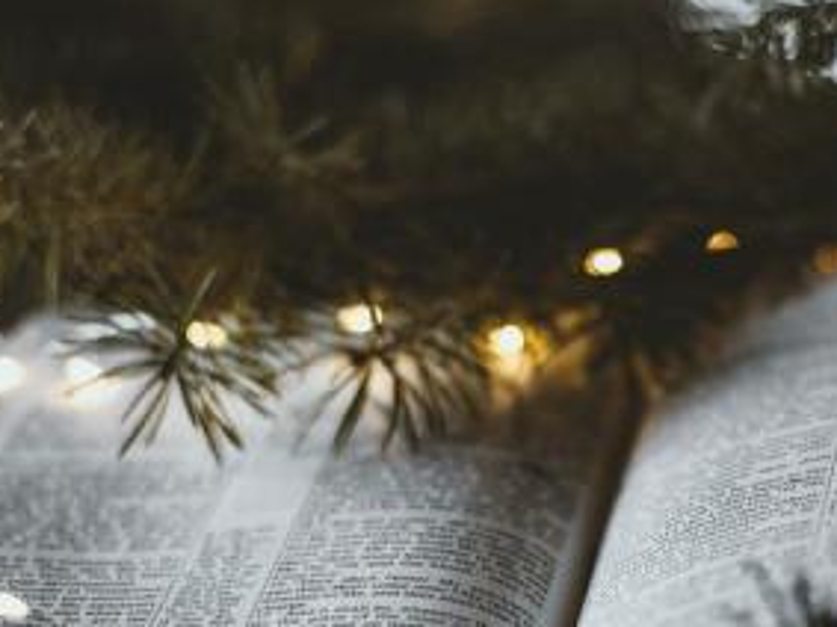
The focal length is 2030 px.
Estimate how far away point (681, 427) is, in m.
0.50
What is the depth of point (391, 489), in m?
0.49
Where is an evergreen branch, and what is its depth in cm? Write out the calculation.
Location: (190, 365)
Edge pixels: (69, 344), (282, 371)
Apparent span = sqrt((282 - 69)^2 + (371 - 344)^2) = 215 px
Physical span: about 5.1 cm
Distance = focal length * physical span / apparent span = 2030 * 5.1 / 215 = 48.2 cm
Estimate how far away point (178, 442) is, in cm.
51.0
